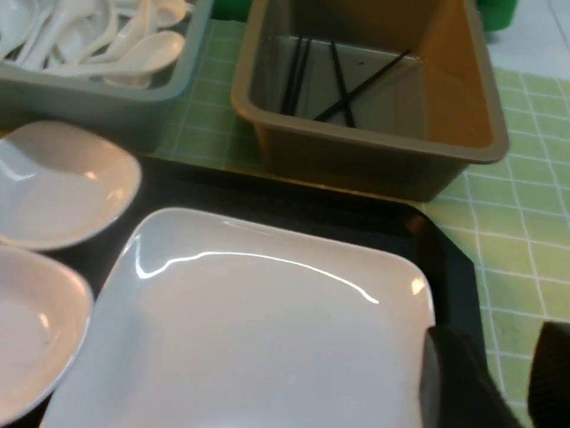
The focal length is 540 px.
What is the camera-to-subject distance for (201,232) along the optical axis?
436 millimetres

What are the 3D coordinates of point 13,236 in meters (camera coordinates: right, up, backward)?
(-0.197, -0.017, -0.401)

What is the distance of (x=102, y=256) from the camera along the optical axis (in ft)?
1.364

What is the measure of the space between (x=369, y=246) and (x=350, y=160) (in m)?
0.076

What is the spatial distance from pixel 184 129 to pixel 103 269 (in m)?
0.179

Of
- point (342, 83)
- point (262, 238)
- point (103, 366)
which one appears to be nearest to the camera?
point (103, 366)

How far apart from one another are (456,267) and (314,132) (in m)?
0.157

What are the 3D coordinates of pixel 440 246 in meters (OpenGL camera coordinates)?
(0.130, -0.027, -0.444)

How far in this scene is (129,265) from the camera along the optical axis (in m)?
0.405

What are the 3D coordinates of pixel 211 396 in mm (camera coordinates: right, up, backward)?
(-49, -121, -358)

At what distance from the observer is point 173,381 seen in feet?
1.191

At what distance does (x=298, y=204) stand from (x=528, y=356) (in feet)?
0.723

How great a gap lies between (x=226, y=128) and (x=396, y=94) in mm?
203

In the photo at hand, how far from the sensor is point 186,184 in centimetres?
47.4

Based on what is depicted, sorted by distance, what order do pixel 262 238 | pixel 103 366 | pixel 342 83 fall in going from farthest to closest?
pixel 342 83
pixel 262 238
pixel 103 366

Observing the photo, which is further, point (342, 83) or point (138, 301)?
point (342, 83)

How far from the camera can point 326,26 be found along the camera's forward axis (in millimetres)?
647

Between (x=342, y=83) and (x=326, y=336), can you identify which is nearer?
(x=326, y=336)

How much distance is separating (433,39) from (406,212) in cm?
26.3

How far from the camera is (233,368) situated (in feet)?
1.221

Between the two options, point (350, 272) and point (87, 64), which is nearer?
point (350, 272)

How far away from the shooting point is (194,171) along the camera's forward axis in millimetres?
482

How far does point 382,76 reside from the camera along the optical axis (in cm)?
62.8
